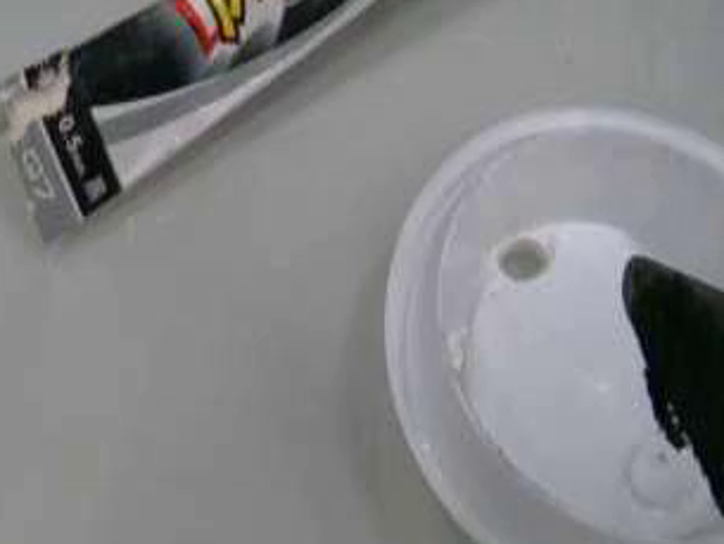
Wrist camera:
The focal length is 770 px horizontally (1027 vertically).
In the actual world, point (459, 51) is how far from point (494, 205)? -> approximately 0.055 meters
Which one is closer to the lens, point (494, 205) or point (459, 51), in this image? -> point (494, 205)
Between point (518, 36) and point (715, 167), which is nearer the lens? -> point (715, 167)
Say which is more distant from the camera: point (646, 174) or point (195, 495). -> point (646, 174)
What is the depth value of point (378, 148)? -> approximately 0.219 meters
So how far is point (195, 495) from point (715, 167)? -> approximately 0.131 meters
